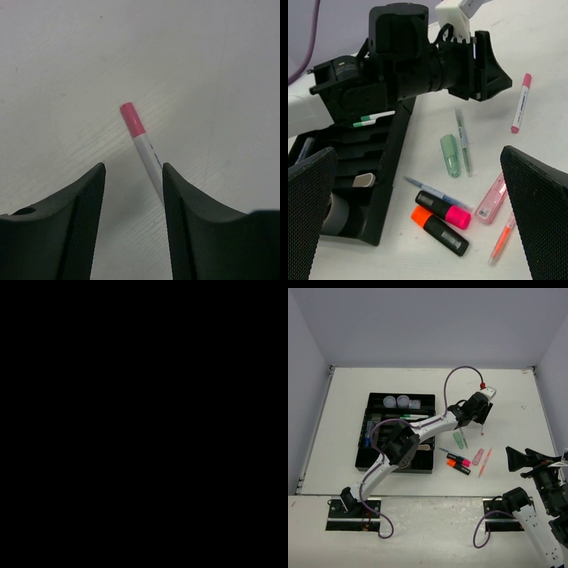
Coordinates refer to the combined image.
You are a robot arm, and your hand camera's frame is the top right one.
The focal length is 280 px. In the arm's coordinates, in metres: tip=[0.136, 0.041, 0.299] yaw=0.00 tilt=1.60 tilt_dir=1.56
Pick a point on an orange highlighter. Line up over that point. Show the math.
Orange highlighter: at (438, 231)
Where the gripper would land: (547, 265)
Offset right in the picture ≈ -0.138 m
Offset up in the picture ≈ 0.059 m
Picture right, in the arm's axes = (cos(yaw), sin(yaw)) = (cos(0.00), sin(0.00)) = (1.000, 0.000)
Picture up, in the arm's axes = (-sin(yaw), cos(yaw)) = (0.000, 1.000)
Move = offset right × picture right + offset up × picture up = -0.138 × (1.000, 0.000) + 0.059 × (0.000, 1.000) = (-0.138, 0.059) m
Target = tip + move = (0.136, 0.041) + (-0.138, 0.059) = (-0.002, 0.100) m
Length of the move = √((-0.138)² + 0.059²) = 0.150 m
Lined up to begin with (within 0.02 m)? 0.150 ≥ 0.02, so no
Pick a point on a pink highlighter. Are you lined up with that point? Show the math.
Pink highlighter: at (443, 208)
Where the gripper would land: (547, 265)
Offset right in the picture ≈ -0.128 m
Offset up in the picture ≈ 0.091 m
Picture right, in the arm's axes = (cos(yaw), sin(yaw)) = (cos(0.00), sin(0.00)) = (1.000, 0.000)
Picture up, in the arm's axes = (-sin(yaw), cos(yaw)) = (0.000, 1.000)
Move = offset right × picture right + offset up × picture up = -0.128 × (1.000, 0.000) + 0.091 × (0.000, 1.000) = (-0.128, 0.091) m
Target = tip + move = (0.136, 0.041) + (-0.128, 0.091) = (0.008, 0.132) m
Length of the move = √((-0.128)² + 0.091²) = 0.157 m
Lined up (within 0.02 m)? 0.157 ≥ 0.02, so no
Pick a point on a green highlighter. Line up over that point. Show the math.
Green highlighter: at (450, 155)
Where the gripper would land: (547, 265)
Offset right in the picture ≈ -0.111 m
Offset up in the picture ≈ 0.186 m
Picture right, in the arm's axes = (cos(yaw), sin(yaw)) = (cos(0.00), sin(0.00)) = (1.000, 0.000)
Picture up, in the arm's axes = (-sin(yaw), cos(yaw)) = (0.000, 1.000)
Move = offset right × picture right + offset up × picture up = -0.111 × (1.000, 0.000) + 0.186 × (0.000, 1.000) = (-0.111, 0.186) m
Target = tip + move = (0.136, 0.041) + (-0.111, 0.186) = (0.025, 0.227) m
Length of the move = √((-0.111)² + 0.186²) = 0.217 m
Lined up to begin with (within 0.02 m)? 0.217 ≥ 0.02, so no
